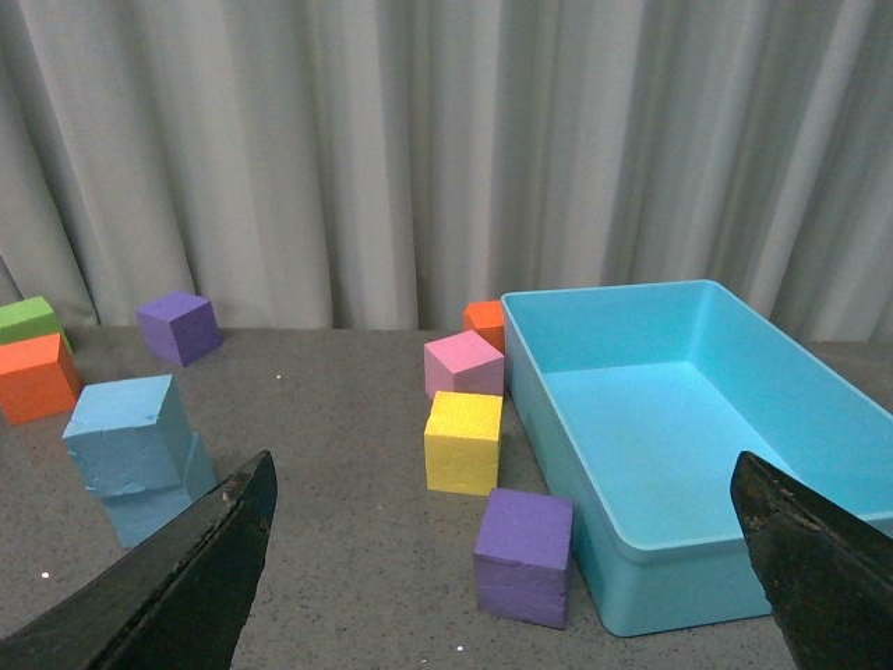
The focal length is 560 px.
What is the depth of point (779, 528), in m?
0.086
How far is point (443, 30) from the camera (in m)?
0.578
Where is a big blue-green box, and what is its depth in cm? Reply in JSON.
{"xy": [643, 384], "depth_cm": 60.4}
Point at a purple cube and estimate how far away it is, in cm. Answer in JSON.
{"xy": [522, 550], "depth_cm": 34.5}
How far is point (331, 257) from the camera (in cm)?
70.9
